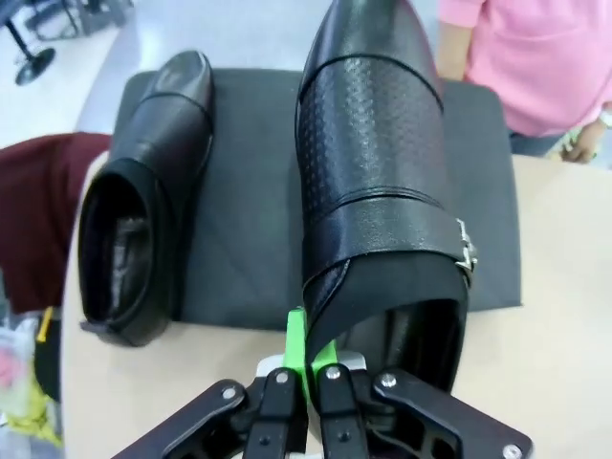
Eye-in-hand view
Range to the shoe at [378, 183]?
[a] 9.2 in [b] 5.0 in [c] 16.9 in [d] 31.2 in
b
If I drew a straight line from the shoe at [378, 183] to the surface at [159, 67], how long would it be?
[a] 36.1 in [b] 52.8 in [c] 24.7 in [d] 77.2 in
d
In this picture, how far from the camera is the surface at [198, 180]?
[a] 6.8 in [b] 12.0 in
b
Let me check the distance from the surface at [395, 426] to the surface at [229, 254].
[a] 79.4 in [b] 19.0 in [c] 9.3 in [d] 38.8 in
c
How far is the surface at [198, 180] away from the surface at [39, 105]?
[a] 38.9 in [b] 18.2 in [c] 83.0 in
c
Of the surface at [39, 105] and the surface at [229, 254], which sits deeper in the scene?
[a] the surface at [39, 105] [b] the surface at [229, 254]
a
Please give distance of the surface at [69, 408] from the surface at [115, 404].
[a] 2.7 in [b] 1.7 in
a
